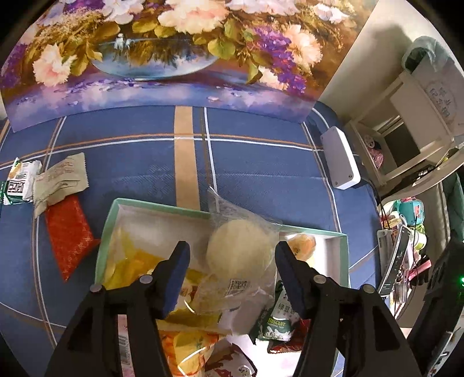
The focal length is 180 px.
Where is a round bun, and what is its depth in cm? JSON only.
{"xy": [240, 249], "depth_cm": 13.0}
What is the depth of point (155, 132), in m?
0.208
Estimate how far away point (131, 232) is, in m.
0.159
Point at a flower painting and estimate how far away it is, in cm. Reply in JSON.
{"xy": [260, 56], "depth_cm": 18.6}
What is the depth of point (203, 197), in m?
0.201
